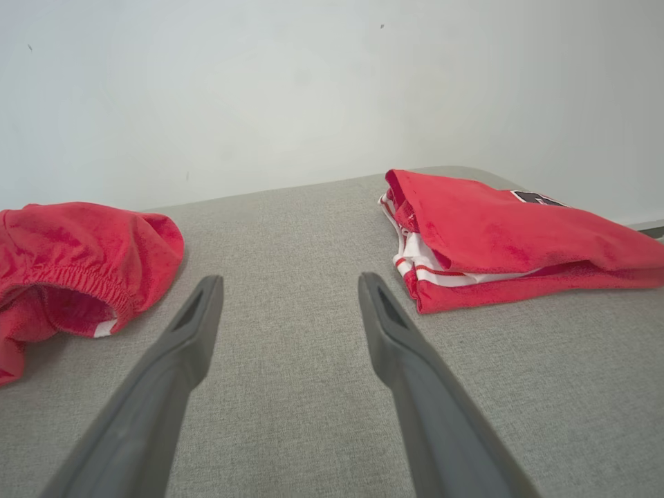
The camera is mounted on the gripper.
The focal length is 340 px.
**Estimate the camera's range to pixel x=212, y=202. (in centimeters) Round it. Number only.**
49

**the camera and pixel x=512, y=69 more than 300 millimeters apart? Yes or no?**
yes

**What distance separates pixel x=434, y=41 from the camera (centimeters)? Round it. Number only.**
63

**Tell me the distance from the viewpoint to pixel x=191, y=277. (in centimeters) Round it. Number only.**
30

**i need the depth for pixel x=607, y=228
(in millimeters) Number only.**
283

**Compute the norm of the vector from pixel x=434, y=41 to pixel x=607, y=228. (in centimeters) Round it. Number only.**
49

